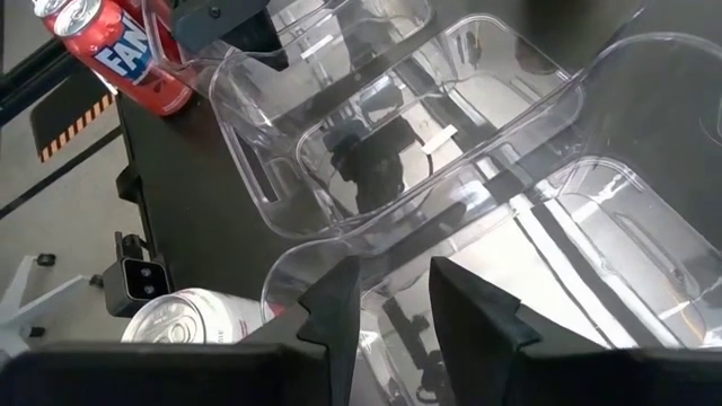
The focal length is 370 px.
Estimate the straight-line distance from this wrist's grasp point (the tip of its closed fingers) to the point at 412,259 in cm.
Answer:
17.9

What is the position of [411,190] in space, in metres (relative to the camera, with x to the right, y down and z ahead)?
(0.039, -0.013, 0.305)

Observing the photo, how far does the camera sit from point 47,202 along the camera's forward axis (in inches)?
73.71

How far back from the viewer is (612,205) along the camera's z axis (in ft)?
0.829

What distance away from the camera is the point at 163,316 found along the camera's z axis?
0.201 m

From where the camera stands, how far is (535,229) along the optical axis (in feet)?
0.862

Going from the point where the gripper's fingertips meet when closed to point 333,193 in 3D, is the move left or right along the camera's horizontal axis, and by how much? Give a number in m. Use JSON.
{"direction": "left", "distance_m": 0.038}

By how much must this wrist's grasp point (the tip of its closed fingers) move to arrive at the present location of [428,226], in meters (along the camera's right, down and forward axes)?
(0.040, -0.003, 0.181)

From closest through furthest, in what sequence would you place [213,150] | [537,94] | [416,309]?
1. [416,309]
2. [537,94]
3. [213,150]

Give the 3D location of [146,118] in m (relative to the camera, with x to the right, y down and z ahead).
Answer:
(-0.272, -0.109, 0.453)

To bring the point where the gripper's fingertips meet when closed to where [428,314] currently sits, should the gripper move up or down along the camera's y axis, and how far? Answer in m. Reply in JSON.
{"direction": "down", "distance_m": 0.060}

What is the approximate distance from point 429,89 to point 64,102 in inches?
104.74

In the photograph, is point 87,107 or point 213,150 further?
point 87,107

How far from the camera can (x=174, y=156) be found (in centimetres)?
41.3

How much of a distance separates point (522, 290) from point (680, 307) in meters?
0.089

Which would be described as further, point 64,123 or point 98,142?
point 64,123

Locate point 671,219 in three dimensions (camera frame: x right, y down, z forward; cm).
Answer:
(20.3, 0.9, 23.9)

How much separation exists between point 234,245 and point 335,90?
181 mm

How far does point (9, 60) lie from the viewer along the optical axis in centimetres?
248.5

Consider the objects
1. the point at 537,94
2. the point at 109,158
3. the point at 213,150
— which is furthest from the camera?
the point at 109,158

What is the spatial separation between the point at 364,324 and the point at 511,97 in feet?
0.725

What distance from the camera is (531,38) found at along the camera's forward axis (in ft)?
1.049

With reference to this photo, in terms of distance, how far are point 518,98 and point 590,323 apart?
18.0cm

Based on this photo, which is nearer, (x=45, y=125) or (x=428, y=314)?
(x=428, y=314)

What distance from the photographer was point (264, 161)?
1.205 feet

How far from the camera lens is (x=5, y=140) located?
2.249 meters

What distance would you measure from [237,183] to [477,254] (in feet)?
0.790
